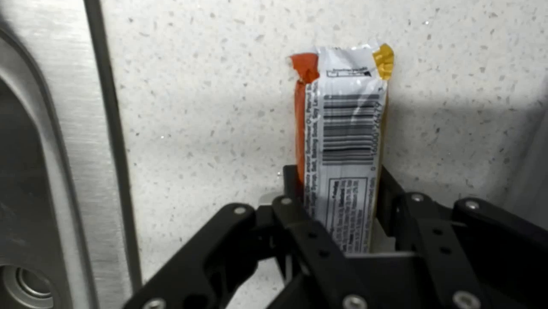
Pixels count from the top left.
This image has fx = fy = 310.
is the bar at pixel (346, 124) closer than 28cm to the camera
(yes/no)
Yes.
